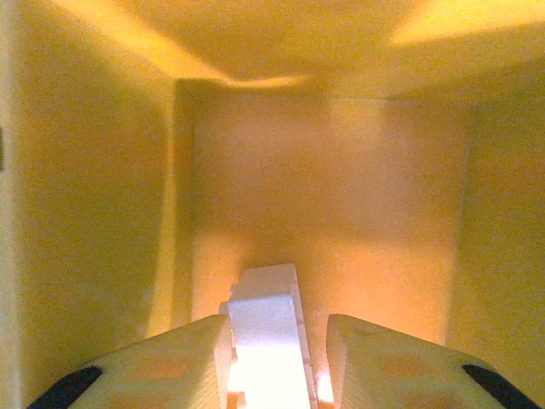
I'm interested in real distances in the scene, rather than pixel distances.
Distance, point (125, 29) to point (121, 216)? Tell me briefly.
Just about 41 mm.
Along the viewing direction, how far away is point (121, 216)? Tell me briefly.
Roughly 80 mm.
Which is farther out, point (192, 218) or point (418, 83)? Tell me briefly.
It's point (192, 218).
camera-to-point (290, 308) minus camera-to-point (15, 187)? Tell me briefly.
Estimated 41 mm.
